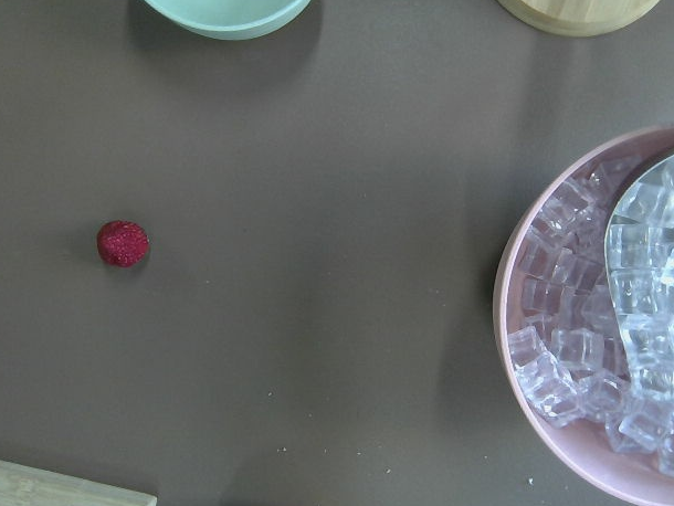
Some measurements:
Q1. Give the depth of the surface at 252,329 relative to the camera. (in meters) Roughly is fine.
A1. 0.35

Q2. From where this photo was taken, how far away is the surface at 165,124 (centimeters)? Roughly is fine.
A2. 36

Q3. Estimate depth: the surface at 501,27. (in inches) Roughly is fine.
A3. 14

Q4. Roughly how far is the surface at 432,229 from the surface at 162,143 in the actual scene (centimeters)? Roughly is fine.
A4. 20

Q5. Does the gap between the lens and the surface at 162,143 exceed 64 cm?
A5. no

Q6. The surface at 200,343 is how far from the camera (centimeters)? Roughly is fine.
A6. 35

